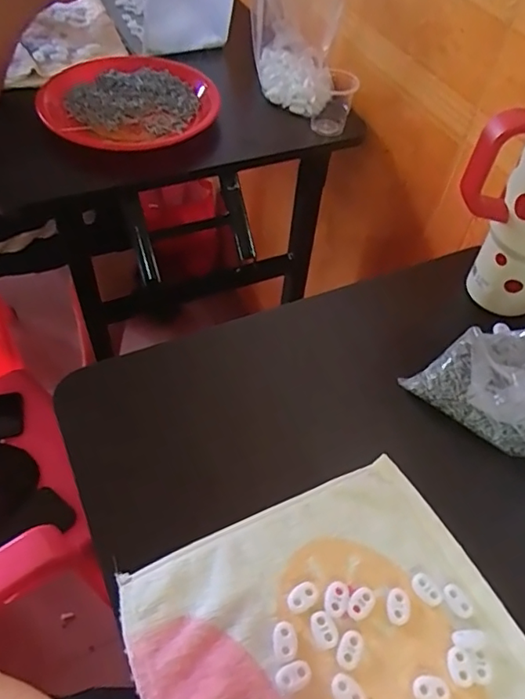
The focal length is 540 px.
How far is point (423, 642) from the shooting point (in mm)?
353

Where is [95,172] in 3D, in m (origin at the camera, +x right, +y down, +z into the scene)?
(-0.219, -0.233, 0.713)

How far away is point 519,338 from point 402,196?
0.370 metres

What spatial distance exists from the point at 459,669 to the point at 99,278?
0.969 meters

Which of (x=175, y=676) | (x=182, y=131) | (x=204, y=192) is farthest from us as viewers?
(x=204, y=192)

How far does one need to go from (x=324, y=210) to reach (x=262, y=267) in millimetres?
226

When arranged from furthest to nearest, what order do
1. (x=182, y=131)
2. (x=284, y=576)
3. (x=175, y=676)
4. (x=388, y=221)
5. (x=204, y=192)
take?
1. (x=204, y=192)
2. (x=388, y=221)
3. (x=182, y=131)
4. (x=284, y=576)
5. (x=175, y=676)

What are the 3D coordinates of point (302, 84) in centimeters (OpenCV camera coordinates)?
(5.9, -39.7, 81.1)

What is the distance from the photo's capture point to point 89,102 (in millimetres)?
746

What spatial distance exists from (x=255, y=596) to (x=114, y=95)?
693 millimetres

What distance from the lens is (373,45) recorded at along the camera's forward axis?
75.2 cm

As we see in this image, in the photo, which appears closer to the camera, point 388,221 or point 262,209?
point 388,221

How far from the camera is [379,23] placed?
0.753 m

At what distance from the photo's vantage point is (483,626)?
36.1 cm

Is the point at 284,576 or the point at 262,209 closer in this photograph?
the point at 284,576

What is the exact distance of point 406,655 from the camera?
348 mm

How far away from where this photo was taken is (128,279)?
1.133 m

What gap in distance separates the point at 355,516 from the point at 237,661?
0.126m

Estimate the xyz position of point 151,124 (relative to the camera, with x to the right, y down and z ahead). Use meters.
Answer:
(-0.151, -0.306, 0.738)

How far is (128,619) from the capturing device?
1.152ft

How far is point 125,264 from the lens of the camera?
1108mm

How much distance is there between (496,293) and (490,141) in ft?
0.532

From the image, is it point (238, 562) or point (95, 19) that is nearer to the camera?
point (238, 562)
